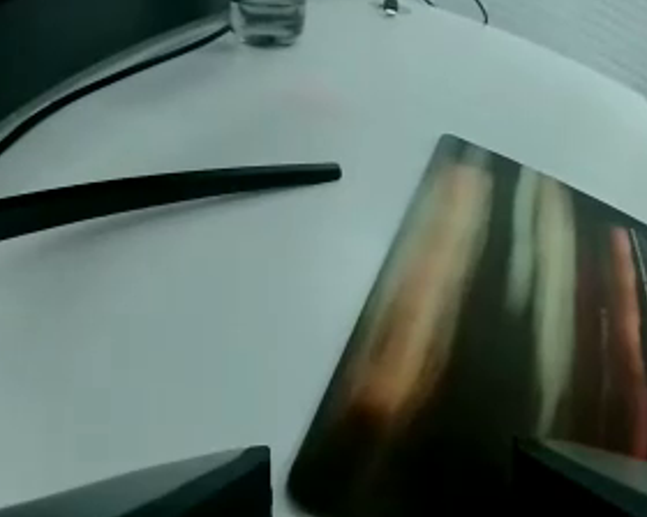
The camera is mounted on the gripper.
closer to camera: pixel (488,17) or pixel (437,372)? pixel (437,372)
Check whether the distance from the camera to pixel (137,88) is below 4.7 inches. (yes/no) No.
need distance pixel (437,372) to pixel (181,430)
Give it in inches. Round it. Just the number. 4
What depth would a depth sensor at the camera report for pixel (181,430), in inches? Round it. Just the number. 4
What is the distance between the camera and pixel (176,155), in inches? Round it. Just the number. 8
